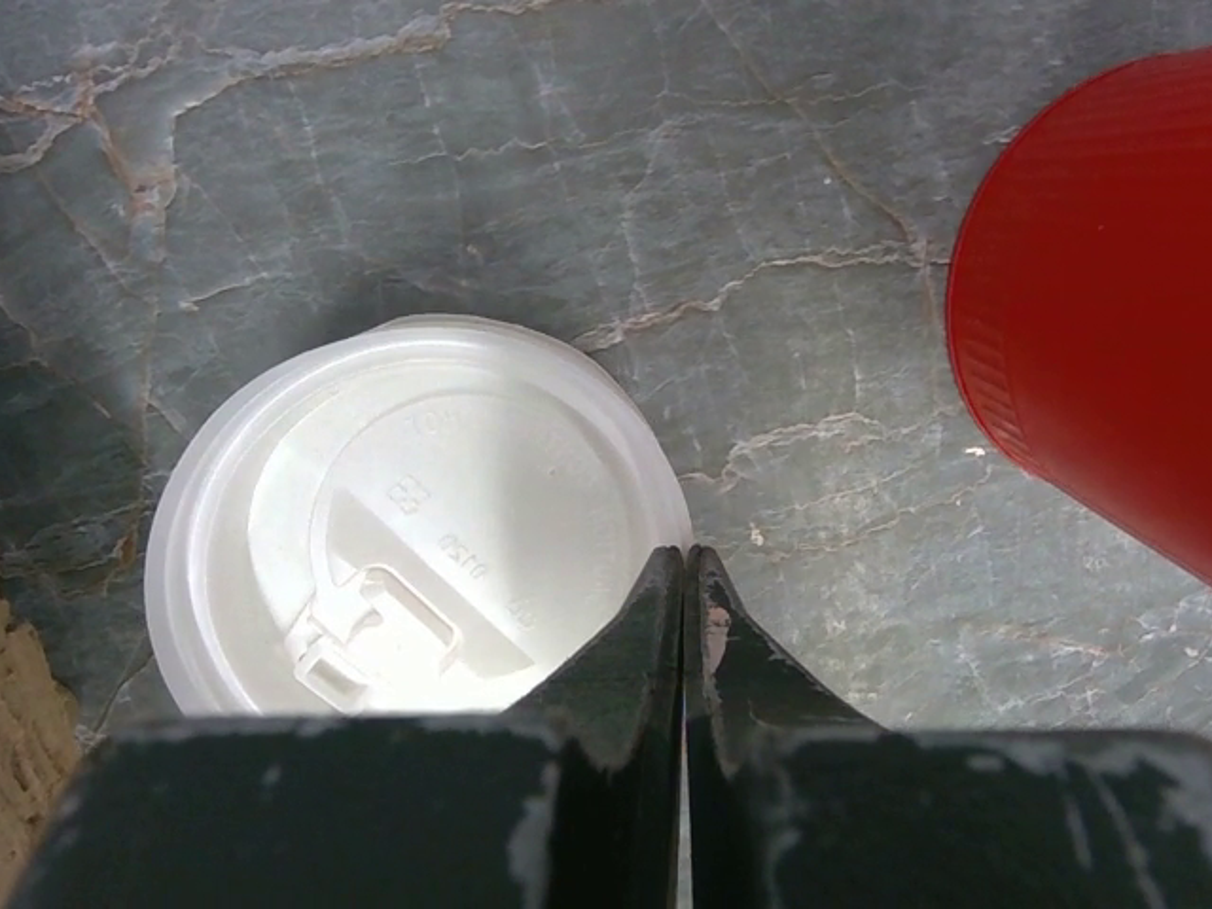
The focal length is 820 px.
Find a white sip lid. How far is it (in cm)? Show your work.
Pixel: (423, 506)
Edge pixels: (154, 519), (686, 509)
Size in the image = √((686 - 154)² + (519 - 509)²) = 532 px
Physical size ≈ 10.5 cm
Distance from the camera = focal length · physical size / size in the image = 820 · 10.5 / 532 = 16.2 cm
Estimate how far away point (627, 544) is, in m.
0.18
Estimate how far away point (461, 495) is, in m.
0.17
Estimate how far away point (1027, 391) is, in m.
0.17
